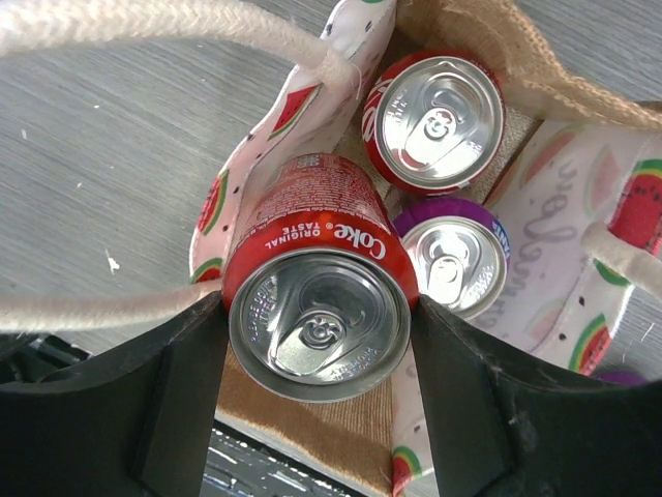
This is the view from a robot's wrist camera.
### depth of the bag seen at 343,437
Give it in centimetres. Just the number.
20.8

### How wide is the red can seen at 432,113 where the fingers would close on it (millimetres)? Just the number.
60

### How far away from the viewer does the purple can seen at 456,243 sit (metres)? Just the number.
0.188

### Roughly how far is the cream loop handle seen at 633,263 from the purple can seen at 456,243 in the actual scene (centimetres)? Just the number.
6.7

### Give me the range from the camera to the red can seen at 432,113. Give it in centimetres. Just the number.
17.0

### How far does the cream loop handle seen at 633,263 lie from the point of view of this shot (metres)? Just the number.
0.146

